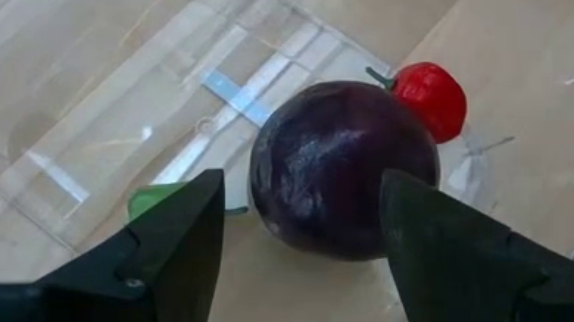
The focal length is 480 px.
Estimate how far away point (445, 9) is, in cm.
23.5
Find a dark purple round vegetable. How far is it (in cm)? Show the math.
Pixel: (342, 134)
Endpoints: (285, 240), (393, 97)
Span in pixels = sqrt((393 - 285)**2 + (240 - 97)**2) = 179 px
Physical span ~ 6.0 cm
Distance from the camera = focal length * physical span / span in pixels = 480 * 6.0 / 179 = 16.1 cm
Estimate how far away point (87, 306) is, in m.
0.041
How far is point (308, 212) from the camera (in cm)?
14.9
